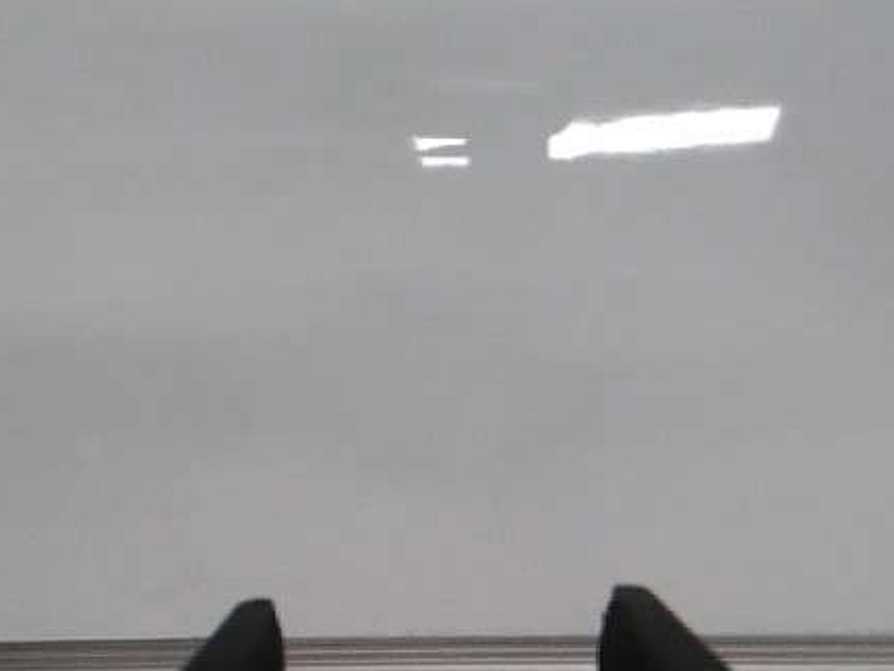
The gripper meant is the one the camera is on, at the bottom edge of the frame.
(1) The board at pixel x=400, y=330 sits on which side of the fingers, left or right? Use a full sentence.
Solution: Compared with the jaws, the board at pixel x=400, y=330 is off to the left.
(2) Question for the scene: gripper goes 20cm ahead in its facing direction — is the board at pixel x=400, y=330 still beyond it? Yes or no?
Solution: no
